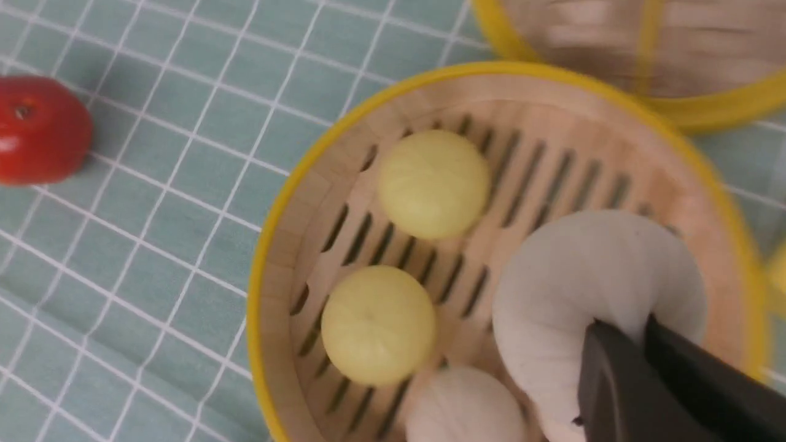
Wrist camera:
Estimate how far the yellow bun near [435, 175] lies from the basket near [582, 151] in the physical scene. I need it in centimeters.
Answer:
8.2 centimeters or so.
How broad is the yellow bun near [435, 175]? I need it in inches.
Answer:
I'd estimate 2.2 inches.
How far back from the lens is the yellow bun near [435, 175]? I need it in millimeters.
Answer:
Maybe 266 millimeters.
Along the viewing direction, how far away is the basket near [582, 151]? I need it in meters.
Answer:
Estimated at 0.288 meters.
